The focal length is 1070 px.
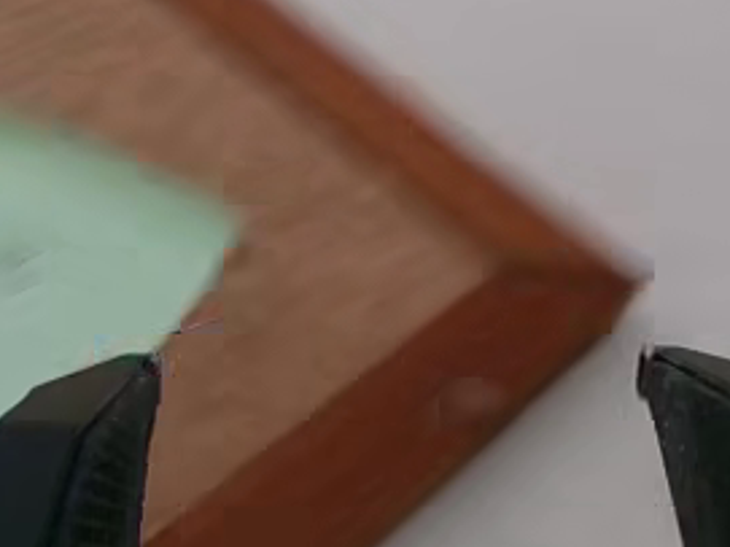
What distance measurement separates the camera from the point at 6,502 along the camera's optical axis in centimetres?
6.9

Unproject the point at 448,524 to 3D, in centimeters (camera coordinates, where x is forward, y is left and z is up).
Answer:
(15.9, -1.2, -3.8)

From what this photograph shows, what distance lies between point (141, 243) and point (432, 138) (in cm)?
6.4

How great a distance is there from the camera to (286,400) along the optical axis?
0.529 feet

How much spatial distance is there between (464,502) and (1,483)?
0.102 meters

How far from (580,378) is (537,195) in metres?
0.044

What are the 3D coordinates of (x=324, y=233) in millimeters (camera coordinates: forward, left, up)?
(186, 7, 7)

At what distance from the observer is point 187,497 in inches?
5.80

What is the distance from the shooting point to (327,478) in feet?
0.504

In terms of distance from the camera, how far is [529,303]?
18.4cm

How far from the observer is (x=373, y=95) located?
21.3 centimetres

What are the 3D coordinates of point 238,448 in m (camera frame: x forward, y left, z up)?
(0.154, 0.019, -0.026)

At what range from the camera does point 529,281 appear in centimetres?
18.8

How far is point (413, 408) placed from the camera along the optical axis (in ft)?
0.540

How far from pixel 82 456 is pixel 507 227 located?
0.132 metres

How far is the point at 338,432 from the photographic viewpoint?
159 mm
